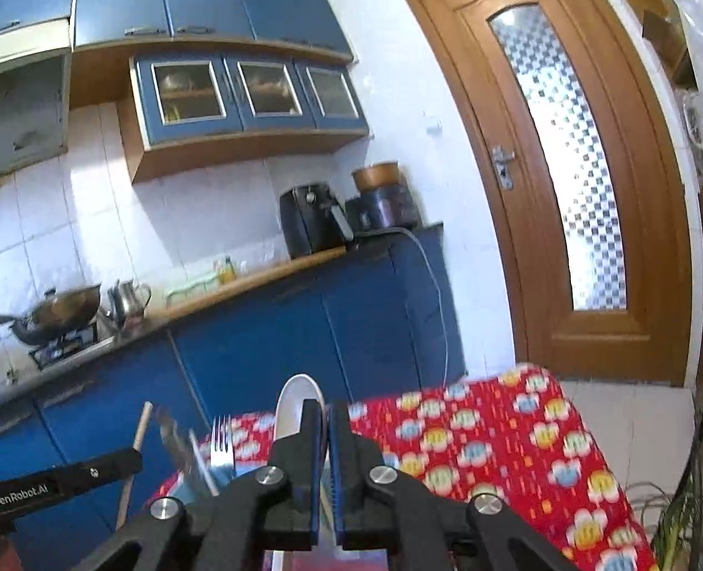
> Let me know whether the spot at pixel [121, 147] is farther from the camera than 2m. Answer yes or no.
no
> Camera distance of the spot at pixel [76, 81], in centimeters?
75.4cm
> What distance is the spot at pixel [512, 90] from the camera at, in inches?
43.6in
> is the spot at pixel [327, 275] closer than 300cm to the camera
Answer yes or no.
yes
